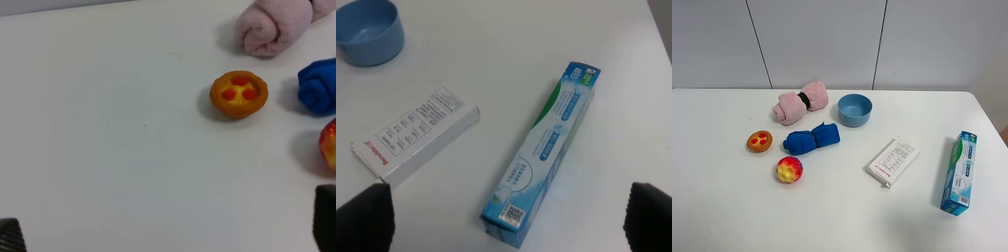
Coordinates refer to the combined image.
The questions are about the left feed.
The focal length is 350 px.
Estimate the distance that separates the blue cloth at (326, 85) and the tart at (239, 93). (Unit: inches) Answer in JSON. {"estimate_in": 4.0}
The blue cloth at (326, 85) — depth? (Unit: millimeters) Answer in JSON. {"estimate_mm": 425}
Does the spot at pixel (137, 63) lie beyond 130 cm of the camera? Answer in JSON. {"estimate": false}
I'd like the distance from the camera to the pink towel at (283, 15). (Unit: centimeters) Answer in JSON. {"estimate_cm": 47.5}
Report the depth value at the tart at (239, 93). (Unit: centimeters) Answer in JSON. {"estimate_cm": 45.8}
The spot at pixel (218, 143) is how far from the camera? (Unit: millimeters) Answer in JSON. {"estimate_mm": 451}
